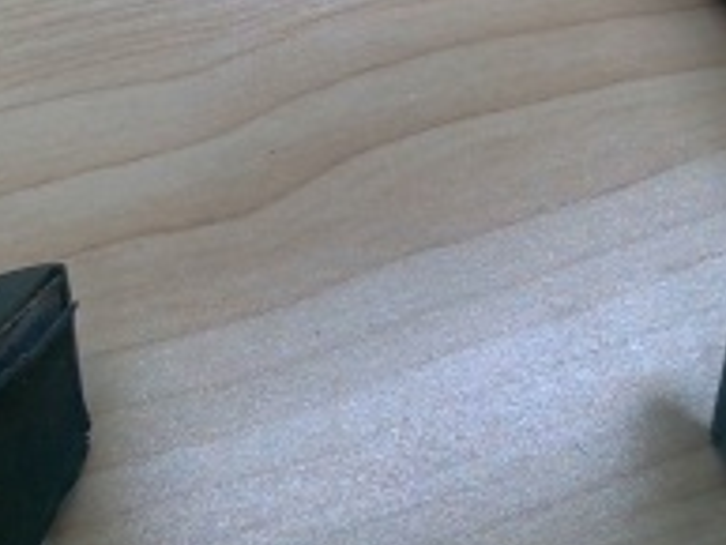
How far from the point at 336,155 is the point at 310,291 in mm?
23

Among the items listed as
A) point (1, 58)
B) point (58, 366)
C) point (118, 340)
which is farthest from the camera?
point (1, 58)

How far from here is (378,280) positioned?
115 mm

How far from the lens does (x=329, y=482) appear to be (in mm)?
101

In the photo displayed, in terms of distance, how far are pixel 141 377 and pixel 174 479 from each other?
0.015 metres

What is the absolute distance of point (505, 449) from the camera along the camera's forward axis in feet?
0.341

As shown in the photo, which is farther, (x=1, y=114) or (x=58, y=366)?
(x=1, y=114)

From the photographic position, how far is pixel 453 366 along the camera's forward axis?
0.357 ft

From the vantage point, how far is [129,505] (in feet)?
0.323

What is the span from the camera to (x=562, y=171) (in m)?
0.124

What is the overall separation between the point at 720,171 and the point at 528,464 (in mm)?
56

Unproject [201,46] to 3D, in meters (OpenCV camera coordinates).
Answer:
(-0.026, -0.036, 0.133)

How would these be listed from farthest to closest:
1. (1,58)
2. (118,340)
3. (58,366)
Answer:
(1,58)
(118,340)
(58,366)

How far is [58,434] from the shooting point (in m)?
0.086

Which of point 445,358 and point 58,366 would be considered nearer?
point 58,366

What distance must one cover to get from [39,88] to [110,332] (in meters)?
0.044

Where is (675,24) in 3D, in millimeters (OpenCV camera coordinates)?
(52, -41, 139)

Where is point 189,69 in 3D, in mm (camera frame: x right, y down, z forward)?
(-27, -32, 131)

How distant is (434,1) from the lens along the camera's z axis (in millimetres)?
139

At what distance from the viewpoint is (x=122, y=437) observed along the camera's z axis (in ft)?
0.337

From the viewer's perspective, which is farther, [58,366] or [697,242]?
[697,242]

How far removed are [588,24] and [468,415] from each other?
0.072 m

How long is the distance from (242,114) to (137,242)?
0.087 ft
